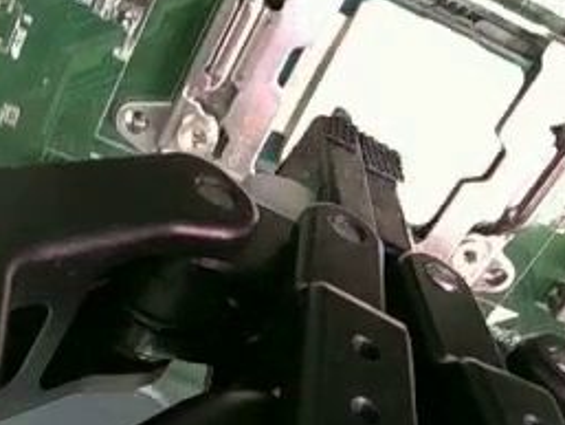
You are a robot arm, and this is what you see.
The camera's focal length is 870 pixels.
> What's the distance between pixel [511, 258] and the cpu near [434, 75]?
2.2 in
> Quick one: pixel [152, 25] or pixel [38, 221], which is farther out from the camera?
pixel [152, 25]
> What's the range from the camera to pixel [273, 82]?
7.1 in
